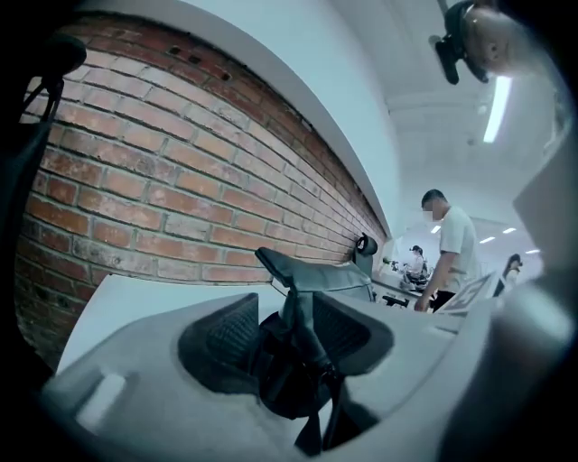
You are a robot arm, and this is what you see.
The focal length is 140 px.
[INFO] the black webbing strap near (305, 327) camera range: 4 in
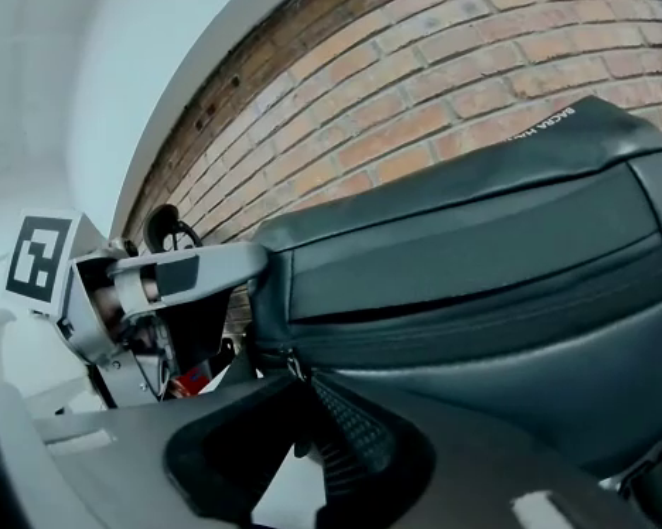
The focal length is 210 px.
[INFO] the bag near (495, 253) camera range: 3 in
